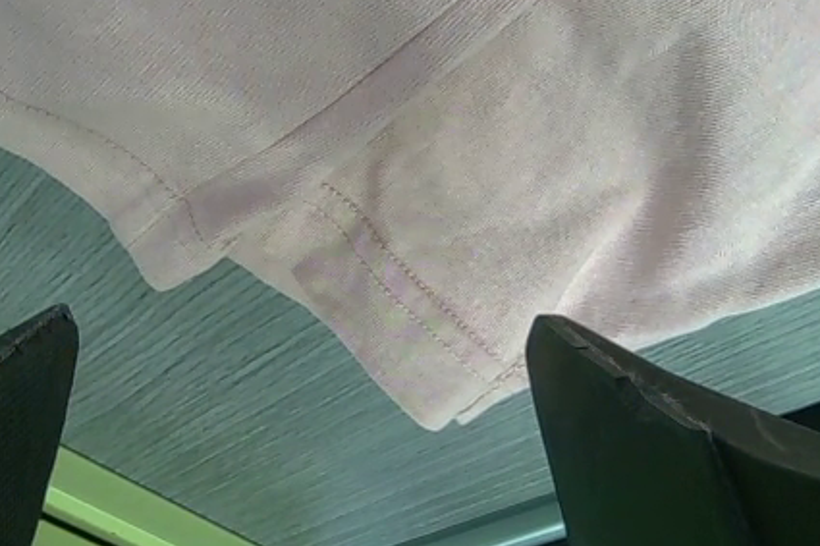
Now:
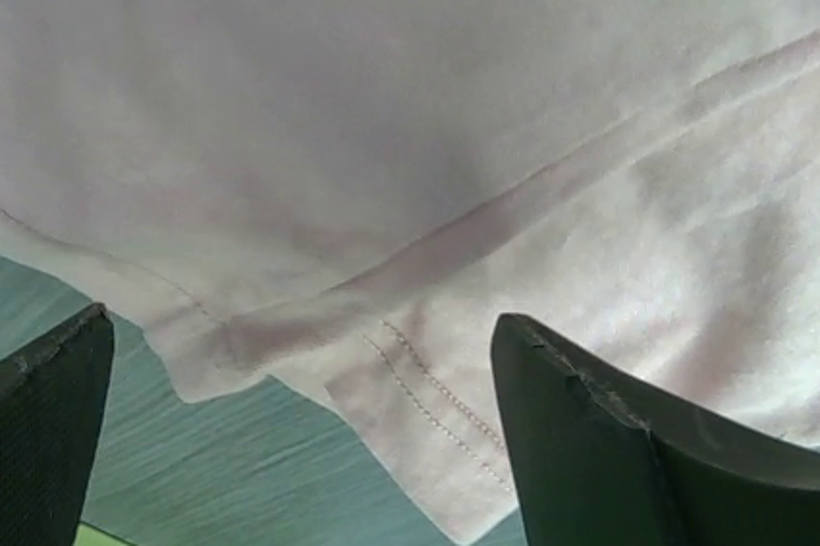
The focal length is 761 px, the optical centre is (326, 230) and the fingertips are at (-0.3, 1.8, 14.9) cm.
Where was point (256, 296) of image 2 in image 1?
[213, 160]
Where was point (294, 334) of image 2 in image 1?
[251, 196]
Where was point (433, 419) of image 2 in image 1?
[393, 297]
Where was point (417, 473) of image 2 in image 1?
[380, 353]
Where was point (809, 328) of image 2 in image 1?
[744, 171]
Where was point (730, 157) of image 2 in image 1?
out of view
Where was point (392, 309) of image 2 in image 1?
[339, 158]
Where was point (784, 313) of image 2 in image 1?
[718, 156]
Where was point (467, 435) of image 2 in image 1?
[428, 313]
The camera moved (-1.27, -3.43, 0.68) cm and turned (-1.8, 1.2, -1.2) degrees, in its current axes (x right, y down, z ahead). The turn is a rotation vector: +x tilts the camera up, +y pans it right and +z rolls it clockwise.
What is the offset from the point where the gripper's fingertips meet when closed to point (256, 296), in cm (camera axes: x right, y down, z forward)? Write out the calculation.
Match in image 1: (213, 160)
Lens distortion: small
Without the rotation = (213, 160) rotated by (1.8, -1.2, 1.2) degrees = (198, 133)
Disparity in y = 133 − 296 = -163 px
Pixels from centre = 133 − 230 = -97 px
Depth = (focal length × move down − pixels from centre × move ahead) / disparity = (761 × (-3.43) − (-97) × 0.68) / (-163) = (-2610.23 − (-65.96)) / (-163) = -2544.27 / (-163) = 15.6 cm
Right of the camera = (x − centre x) × depth / focal length = (256 − 326) × 15.6 / 761 = -1.4 cm
Down from the camera = (y − centre y) × depth / focal length = (296 − 230) × 15.6 / 761 = 1.4 cm
From the fingertips = (right, down, depth) − fingertips = (-1.4, 1.4, 15.6) − (-0.3, 1.8, 14.9) = (-1.1, -0.4, 0.7) cm
If I closed now, would that point be between the fingertips? maybe
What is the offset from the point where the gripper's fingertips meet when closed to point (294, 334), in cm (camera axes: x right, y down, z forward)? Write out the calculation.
Match in image 1: (251, 196)
Lens distortion: small
Without the rotation = (251, 196) rotated by (1.8, -1.2, 1.2) degrees = (236, 170)
Disparity in y = 170 − 334 = -164 px
Pixels from centre = 170 − 230 = -60 px
Depth = (focal length × move down − pixels from centre × move ahead) / disparity = (761 × (-3.43) − (-60) × 0.68) / (-164) = (-2610.23 − (-40.8)) / (-164) = -2569.43 / (-164) = 15.7 cm
Right of the camera = (x − centre x) × depth / focal length = (294 − 326) × 15.7 / 761 = -0.7 cm
Down from the camera = (y − centre y) × depth / focal length = (334 − 230) × 15.7 / 761 = 2.1 cm
From the fingertips = (right, down, depth) − fingertips = (-0.7, 2.1, 15.7) − (-0.3, 1.8, 14.9) = (-0.4, 0.3, 0.8) cm
If I closed now, would that point be between the fingertips? yes
